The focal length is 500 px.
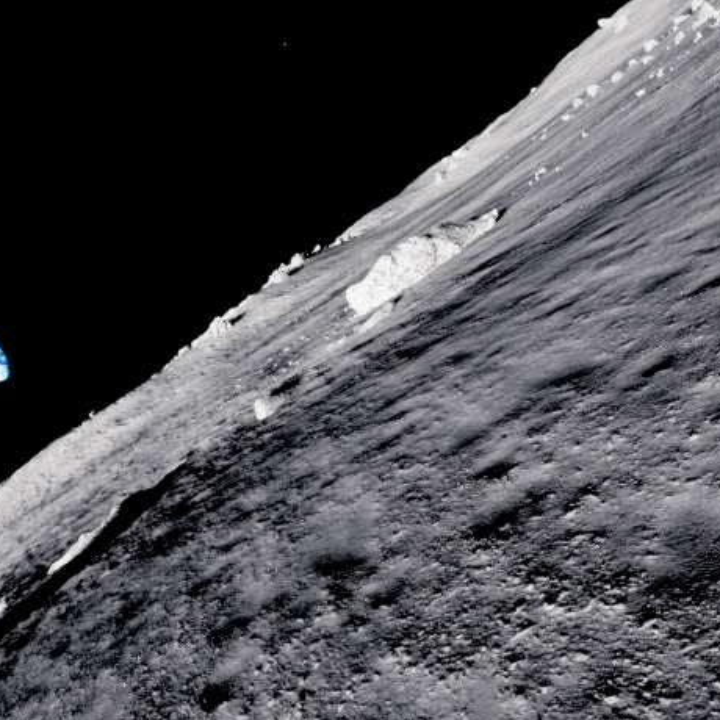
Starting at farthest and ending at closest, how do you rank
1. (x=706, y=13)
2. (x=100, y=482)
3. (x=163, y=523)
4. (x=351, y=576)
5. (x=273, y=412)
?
(x=706, y=13), (x=100, y=482), (x=273, y=412), (x=163, y=523), (x=351, y=576)

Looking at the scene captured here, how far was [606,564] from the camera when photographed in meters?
4.03

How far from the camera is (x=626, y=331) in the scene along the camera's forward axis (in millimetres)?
7302

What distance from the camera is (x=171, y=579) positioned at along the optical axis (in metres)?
10.00

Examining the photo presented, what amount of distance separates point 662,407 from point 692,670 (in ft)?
9.49

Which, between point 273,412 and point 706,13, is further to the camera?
point 706,13

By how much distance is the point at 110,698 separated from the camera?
715 cm

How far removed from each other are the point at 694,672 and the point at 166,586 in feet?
30.5

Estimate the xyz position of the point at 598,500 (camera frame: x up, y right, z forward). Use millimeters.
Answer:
(-1308, 2240, 4694)

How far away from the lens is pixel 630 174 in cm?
1639

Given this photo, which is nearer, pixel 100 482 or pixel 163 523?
pixel 163 523

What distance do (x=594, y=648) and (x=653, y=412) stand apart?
2742 mm

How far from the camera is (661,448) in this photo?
474 centimetres

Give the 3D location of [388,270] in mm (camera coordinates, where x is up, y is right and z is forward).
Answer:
(4906, 1579, 27030)

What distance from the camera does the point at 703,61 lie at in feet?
88.0

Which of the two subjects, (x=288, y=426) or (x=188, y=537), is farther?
(x=288, y=426)

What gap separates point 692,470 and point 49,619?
1489 cm

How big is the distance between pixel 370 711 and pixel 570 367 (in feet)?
17.3

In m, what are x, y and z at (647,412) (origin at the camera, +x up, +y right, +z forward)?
(-0.56, 3.08, 5.34)

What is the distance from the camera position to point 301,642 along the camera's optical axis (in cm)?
560

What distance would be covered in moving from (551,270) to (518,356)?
4684mm

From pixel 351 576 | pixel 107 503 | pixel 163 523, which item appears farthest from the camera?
pixel 107 503

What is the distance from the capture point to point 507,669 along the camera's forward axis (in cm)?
374
